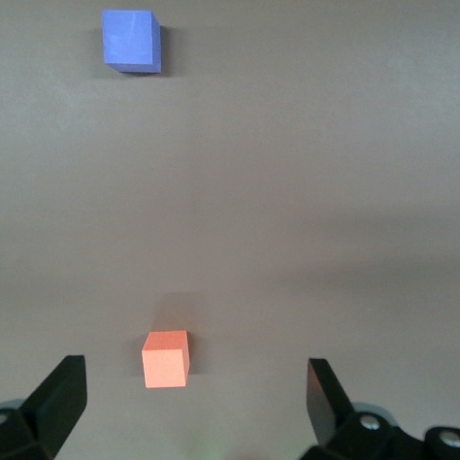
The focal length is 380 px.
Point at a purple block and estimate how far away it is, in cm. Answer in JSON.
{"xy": [132, 40], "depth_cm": 45.4}
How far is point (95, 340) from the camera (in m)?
0.609
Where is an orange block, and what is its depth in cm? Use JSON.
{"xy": [167, 358], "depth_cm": 55.2}
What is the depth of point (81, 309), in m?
0.596
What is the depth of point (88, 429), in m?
0.648
